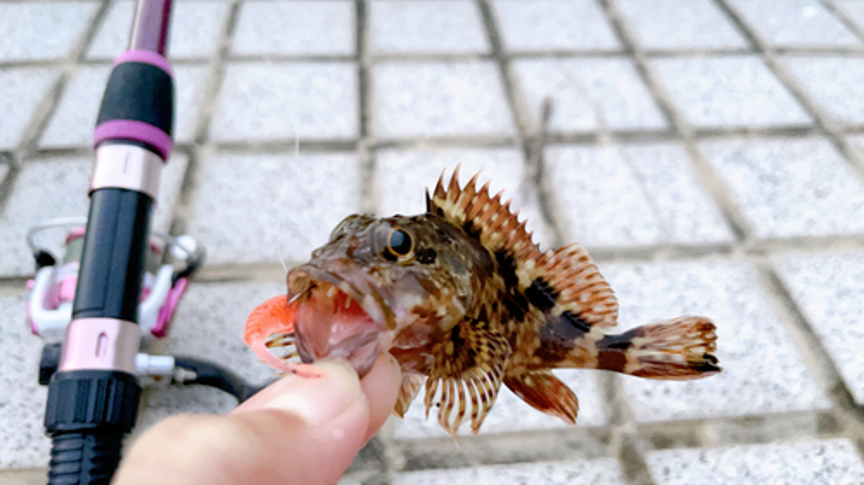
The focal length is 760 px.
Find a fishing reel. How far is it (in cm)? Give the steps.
Pixel: (151, 306)
Endpoints: (28, 244), (260, 387)
Size in pixels = √((260 − 28)² + (387 − 244)²) = 273 px
Real size ≈ 10.8 cm
Distance = focal length × real size ÷ size in pixels = 760 × 10.8 ÷ 273 = 30.1 cm
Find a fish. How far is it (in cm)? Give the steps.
Pixel: (467, 309)
Endpoints: (260, 306), (716, 344)
Size in pixels = √((716 − 260)² + (344 − 306)²) = 458 px
Real size ≈ 10.6 cm
Distance = focal length × real size ÷ size in pixels = 760 × 10.6 ÷ 458 = 17.6 cm
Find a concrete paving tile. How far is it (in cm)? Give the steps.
Pixel: (738, 342)
Endpoints: (602, 264), (826, 408)
Size in pixels = √((826 − 602)² + (408 − 264)²) = 266 px
Real size ≈ 11.6 cm
Distance = focal length × real size ÷ size in pixels = 760 × 11.6 ÷ 266 = 33.1 cm
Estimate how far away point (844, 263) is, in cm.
35.9
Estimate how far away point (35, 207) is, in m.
0.379
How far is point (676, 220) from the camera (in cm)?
38.4
